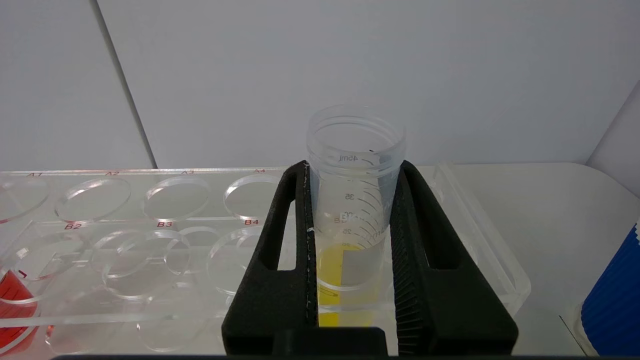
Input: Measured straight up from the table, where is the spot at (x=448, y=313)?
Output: Approximately 10.0 centimetres
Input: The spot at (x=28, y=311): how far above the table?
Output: Approximately 3.2 centimetres
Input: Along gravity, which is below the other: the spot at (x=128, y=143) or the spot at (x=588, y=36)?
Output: The spot at (x=128, y=143)
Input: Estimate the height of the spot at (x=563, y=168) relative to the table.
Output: Approximately 0.0 centimetres
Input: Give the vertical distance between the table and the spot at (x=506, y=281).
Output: Approximately 0.0 centimetres
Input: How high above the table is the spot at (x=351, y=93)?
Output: Approximately 6.3 centimetres
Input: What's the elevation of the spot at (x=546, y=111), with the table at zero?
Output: Approximately 5.1 centimetres
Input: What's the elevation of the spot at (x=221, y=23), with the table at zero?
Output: Approximately 11.0 centimetres
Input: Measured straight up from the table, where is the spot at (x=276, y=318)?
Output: Approximately 9.7 centimetres
